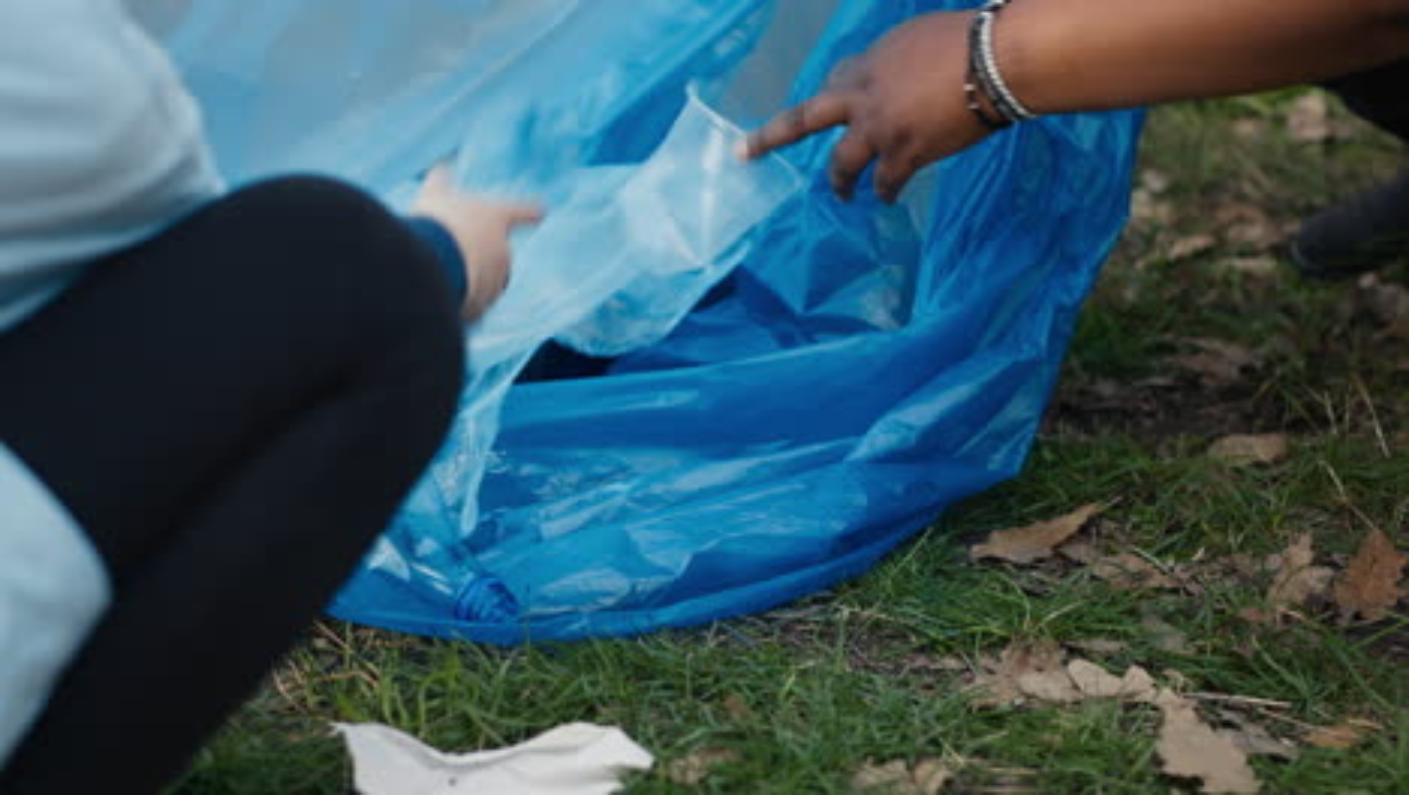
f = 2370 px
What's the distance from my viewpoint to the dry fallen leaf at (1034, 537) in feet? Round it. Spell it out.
Five feet.
